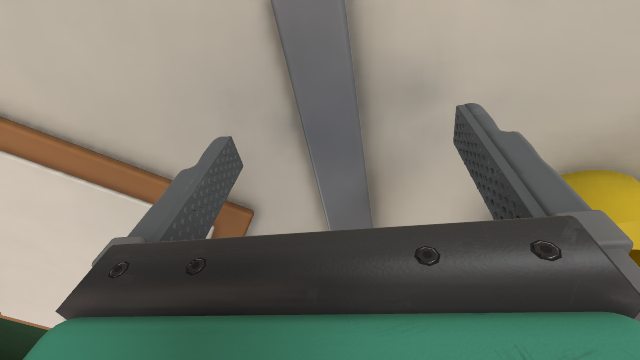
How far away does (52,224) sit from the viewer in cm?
25.4

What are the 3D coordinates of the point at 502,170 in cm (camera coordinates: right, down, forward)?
(5.8, -0.3, 9.3)

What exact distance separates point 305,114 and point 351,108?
0.088 ft

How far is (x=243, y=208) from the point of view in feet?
0.765

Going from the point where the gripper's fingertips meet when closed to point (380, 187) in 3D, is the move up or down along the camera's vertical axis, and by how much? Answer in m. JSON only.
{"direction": "down", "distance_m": 0.027}

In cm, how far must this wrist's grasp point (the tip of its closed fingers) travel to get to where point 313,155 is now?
4.1

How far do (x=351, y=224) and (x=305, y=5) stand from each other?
0.147 meters

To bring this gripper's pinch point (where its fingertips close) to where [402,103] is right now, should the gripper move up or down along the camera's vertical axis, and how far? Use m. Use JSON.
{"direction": "up", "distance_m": 0.024}

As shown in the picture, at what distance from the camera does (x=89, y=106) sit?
7.62 inches

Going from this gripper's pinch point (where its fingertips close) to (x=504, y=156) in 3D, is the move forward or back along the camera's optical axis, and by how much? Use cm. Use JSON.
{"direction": "back", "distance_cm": 5.3}

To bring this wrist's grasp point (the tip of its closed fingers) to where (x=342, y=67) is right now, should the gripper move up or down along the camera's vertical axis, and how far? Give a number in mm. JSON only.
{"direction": "up", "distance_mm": 38}

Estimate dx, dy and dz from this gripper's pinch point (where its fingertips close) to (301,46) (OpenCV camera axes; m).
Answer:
(-0.019, -0.047, -0.001)

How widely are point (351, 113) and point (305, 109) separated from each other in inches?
1.05

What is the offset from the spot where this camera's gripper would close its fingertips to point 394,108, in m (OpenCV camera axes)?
(0.035, -0.021, 0.025)

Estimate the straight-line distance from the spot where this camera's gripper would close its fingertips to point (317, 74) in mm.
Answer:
37

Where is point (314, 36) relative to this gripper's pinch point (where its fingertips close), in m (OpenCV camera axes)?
(-0.012, -0.050, -0.005)

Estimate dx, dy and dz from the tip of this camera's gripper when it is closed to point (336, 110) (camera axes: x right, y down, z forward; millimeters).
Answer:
(0, -19, 18)

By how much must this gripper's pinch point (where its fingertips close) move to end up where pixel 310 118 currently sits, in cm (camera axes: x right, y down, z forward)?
(-1.5, -1.5, 2.2)

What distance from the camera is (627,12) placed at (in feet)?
0.449

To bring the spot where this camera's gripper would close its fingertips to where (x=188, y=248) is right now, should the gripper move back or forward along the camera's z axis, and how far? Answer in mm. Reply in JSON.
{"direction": "back", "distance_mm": 78}
